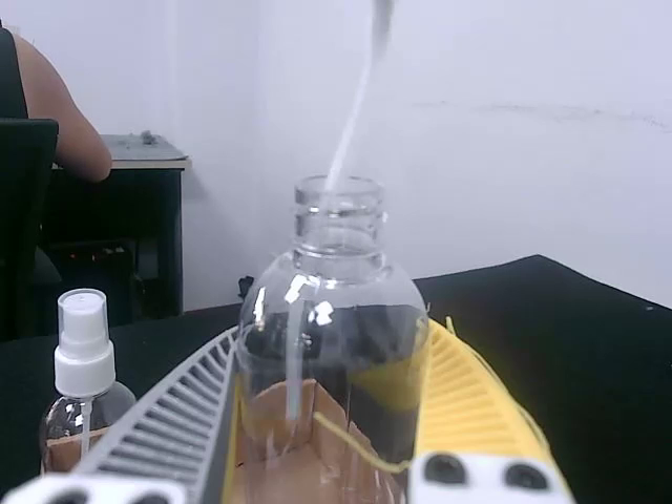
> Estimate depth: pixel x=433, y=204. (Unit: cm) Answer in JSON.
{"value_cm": 95.8}
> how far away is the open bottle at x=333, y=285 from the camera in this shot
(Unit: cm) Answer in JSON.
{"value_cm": 10.1}
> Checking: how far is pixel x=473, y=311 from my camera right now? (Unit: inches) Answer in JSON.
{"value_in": 20.5}
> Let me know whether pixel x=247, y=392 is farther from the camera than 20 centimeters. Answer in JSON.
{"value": false}
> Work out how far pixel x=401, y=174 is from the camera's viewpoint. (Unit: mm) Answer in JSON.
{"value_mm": 1028}
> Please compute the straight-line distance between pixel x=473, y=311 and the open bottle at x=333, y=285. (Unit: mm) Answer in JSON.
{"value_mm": 453}
